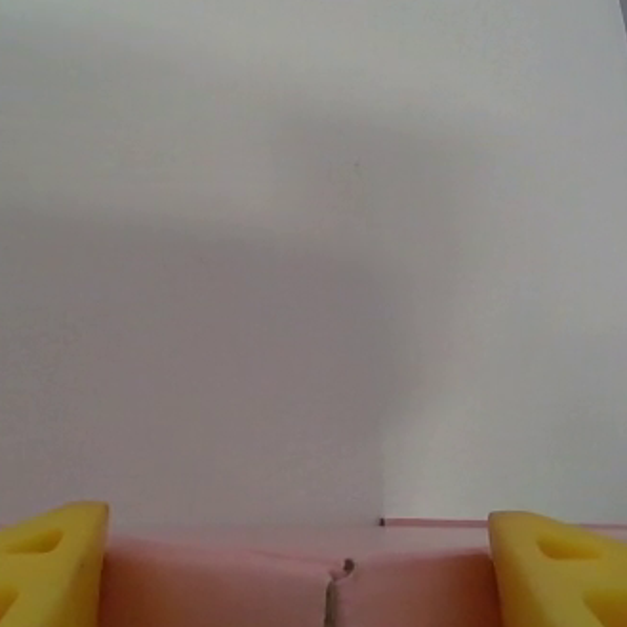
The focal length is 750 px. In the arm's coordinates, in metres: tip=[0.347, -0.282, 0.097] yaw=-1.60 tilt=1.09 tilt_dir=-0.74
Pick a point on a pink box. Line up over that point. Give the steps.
Pink box: pixel (364, 626)
Where the gripper would land: (316, 549)
Offset right in the picture ≈ -0.011 m (as if seen from straight overhead; perspective puts the point's pixel right of the landing spot)
Offset up in the picture ≈ -0.005 m
Picture right, in the arm's axes = (cos(yaw), sin(yaw)) = (cos(-1.60), sin(-1.60)) = (-0.029, -1.000)
Picture up, in the arm's axes = (-sin(yaw), cos(yaw)) = (1.000, -0.029)
Move = offset right · picture right + offset up · picture up = -0.011 · (-0.029, -1.000) + (-0.005) · (1.000, -0.029) = (-0.005, 0.011) m
Target = tip + move = (0.347, -0.282) + (-0.005, 0.011) = (0.342, -0.271) m
Length of the move = √((-0.005)² + 0.011²) = 0.012 m
Lined up to begin with (within 0.02 m)? 0.012 < 0.02, so yes
